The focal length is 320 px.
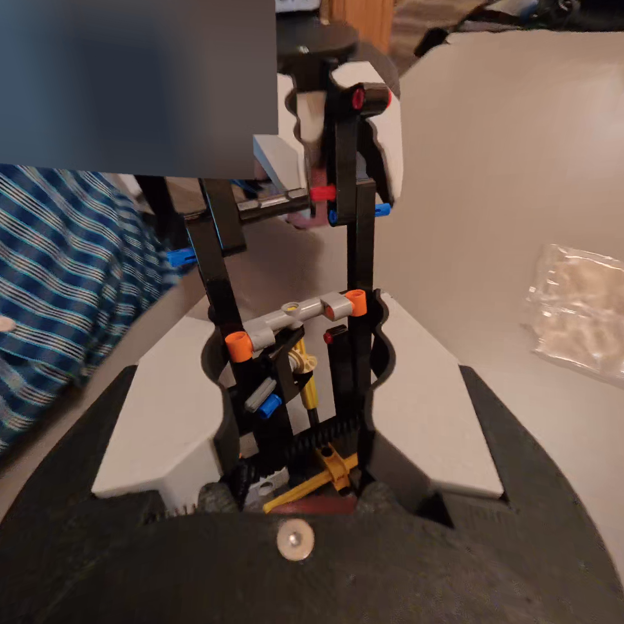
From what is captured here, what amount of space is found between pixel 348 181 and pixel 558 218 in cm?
29.2

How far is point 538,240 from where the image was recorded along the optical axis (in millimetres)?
290

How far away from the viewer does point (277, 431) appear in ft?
0.414

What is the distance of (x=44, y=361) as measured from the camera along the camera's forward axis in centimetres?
21.1

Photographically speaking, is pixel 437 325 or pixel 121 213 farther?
pixel 121 213

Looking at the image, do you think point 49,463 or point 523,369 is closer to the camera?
point 49,463

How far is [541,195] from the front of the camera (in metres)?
0.322

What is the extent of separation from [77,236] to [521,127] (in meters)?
0.483

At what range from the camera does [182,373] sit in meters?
0.084

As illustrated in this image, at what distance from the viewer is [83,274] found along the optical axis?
246 mm

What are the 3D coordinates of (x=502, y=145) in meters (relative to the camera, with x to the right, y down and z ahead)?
(0.214, -0.187, 0.374)

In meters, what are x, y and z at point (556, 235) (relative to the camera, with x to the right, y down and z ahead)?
(0.215, -0.067, 0.291)

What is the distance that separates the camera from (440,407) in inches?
3.08

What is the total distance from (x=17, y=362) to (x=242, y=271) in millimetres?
183

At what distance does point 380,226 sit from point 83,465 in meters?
0.308

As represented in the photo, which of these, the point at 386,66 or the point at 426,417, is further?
the point at 386,66

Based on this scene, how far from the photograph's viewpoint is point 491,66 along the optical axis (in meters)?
0.483
